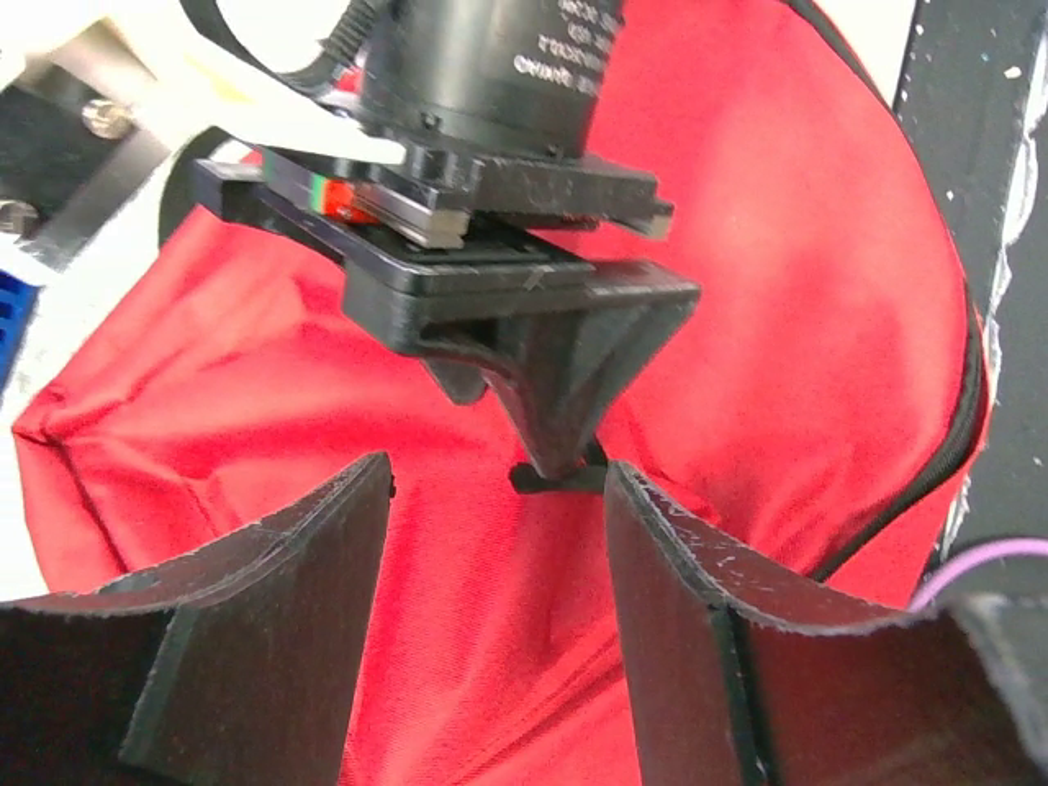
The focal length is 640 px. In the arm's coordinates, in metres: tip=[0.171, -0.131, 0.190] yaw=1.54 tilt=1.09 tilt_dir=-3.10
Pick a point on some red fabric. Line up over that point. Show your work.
Red fabric: at (226, 388)
Going straight down, the gripper lands at: (548, 499)
Gap right in the image ~ -0.143 m
Gap up in the image ~ 0.047 m
Image right, in the arm's axes = (cos(yaw), sin(yaw)) = (cos(1.54), sin(1.54)) = (0.031, 1.000)
Image up, in the arm's axes = (-sin(yaw), cos(yaw)) = (-1.000, 0.031)
Move = gap right * image right + gap up * image up = -0.143 * (0.031, 1.000) + 0.047 * (-1.000, 0.031) = (-0.051, -0.142) m
Target = tip + move = (0.171, -0.131) + (-0.051, -0.142) = (0.120, -0.273) m
Distance to move = sqrt((-0.051)**2 + (-0.142)**2) = 0.151 m
Lined up before moving (within 0.02 m)? 0.151 >= 0.02, so no
